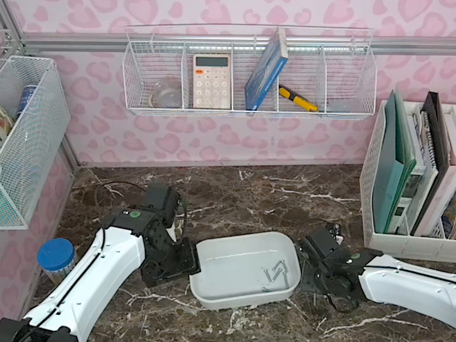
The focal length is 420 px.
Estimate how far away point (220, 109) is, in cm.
97.6
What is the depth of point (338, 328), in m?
0.911
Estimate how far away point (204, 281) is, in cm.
98.9
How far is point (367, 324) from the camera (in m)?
0.923
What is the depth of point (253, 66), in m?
0.990
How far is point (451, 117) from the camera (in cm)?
96.4
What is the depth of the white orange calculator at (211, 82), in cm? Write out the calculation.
Opposite edges: (211, 54), (211, 109)
Physical span ≈ 12.7 cm
Span in pixels = 109 − 54 = 55 px
Depth = focal length × physical span / span in pixels = 420 × 12.7 / 55 = 97.0 cm
